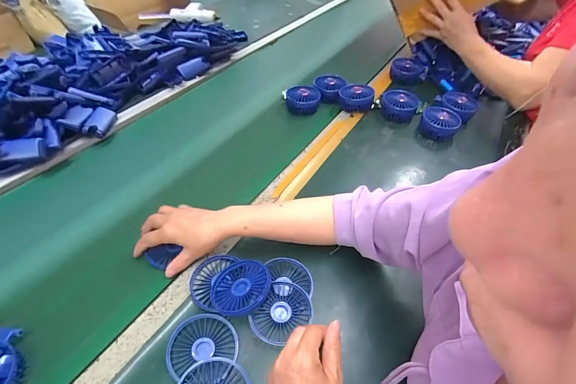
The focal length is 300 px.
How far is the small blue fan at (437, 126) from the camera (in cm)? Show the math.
Edge pixels: (418, 124), (461, 124)
Actual size ≈ 10.3 cm
Size in pixels = 461 − 418 = 43 px
Distance = focal length × actual size / size in pixels = 300 × 10.3 / 43 = 71.9 cm
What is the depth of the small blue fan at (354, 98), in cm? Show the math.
Edge pixels: (337, 98), (374, 98)
Actual size ≈ 9.3 cm
Size in pixels = 374 − 337 = 37 px
Distance = focal length × actual size / size in pixels = 300 × 9.3 / 37 = 75.4 cm
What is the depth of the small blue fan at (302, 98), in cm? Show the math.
Edge pixels: (284, 100), (321, 100)
Actual size ≈ 9.4 cm
Size in pixels = 321 − 284 = 37 px
Distance = focal length × actual size / size in pixels = 300 × 9.4 / 37 = 76.2 cm
